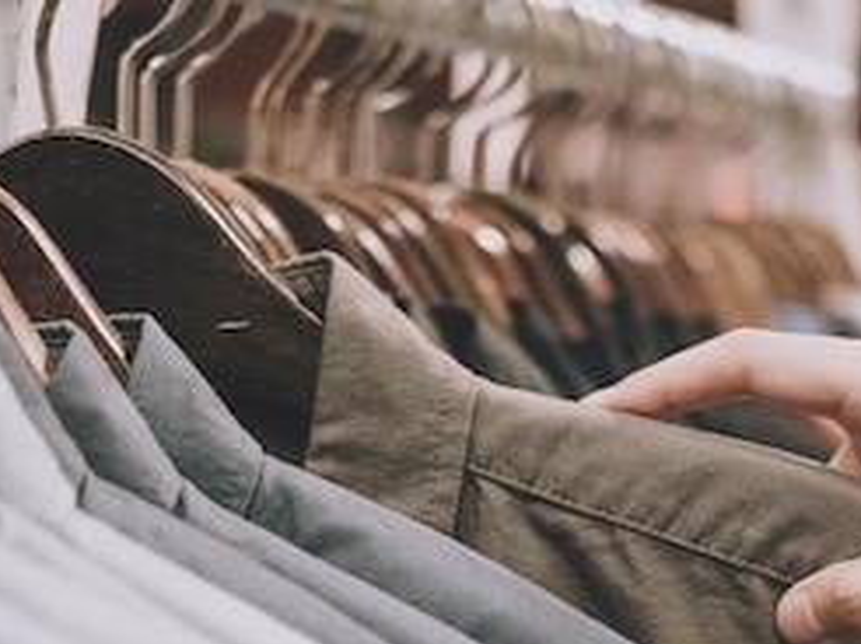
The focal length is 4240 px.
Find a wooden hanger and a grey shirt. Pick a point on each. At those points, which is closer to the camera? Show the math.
Wooden hanger: at (173, 271), depth ≈ 115.0 cm
Grey shirt: at (243, 568), depth ≈ 98.0 cm
Depths: 98.0 < 115.0
Closer: grey shirt
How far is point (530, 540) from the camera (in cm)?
109.8
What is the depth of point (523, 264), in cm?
141.3
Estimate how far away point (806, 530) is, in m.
1.08
